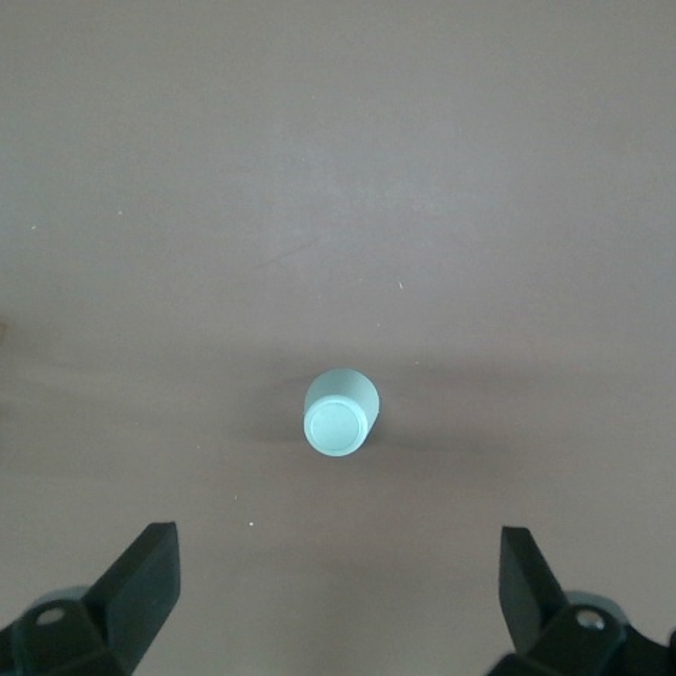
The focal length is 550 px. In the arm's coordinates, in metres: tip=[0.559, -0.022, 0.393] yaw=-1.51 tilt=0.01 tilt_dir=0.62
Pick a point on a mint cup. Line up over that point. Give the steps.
Mint cup: at (341, 397)
Going straight down, the gripper lands at: (369, 358)
Error right in the image ≈ -0.022 m
Error up in the image ≈ -0.023 m
Image right, in the arm's axes = (cos(yaw), sin(yaw)) = (cos(-1.51), sin(-1.51)) = (0.061, -0.998)
Image up, in the arm's axes = (-sin(yaw), cos(yaw)) = (0.998, 0.061)
Move = error right × image right + error up × image up = -0.022 × (0.061, -0.998) + (-0.023) × (0.998, 0.061) = (-0.024, 0.021) m
New position = tip + move = (0.559, -0.022) + (-0.024, 0.021) = (0.535, -0.001) m
Length of the move = √((-0.024)² + 0.021²) = 0.032 m
Lined up before the move (within 0.02 m)? 0.032 ≥ 0.02, so no
